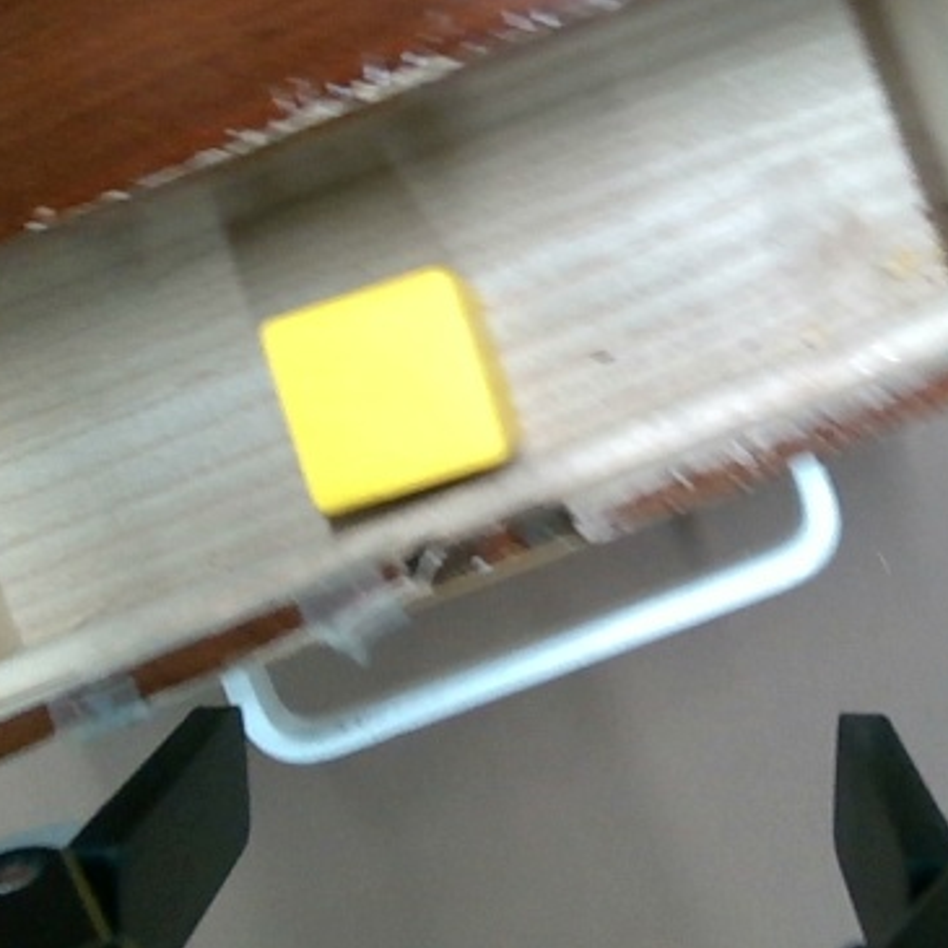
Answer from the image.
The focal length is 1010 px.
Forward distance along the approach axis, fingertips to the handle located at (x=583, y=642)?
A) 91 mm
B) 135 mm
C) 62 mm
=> A
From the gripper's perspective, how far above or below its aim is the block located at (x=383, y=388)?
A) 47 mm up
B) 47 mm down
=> A
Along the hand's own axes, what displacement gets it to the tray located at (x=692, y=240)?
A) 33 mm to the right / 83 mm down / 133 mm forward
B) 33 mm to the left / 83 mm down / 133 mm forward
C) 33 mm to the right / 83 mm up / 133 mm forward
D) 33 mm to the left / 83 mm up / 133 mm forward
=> C
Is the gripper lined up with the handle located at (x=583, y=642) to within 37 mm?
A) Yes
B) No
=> A
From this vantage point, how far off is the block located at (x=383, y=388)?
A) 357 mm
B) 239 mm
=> B
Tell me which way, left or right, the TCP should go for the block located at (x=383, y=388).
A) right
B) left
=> B
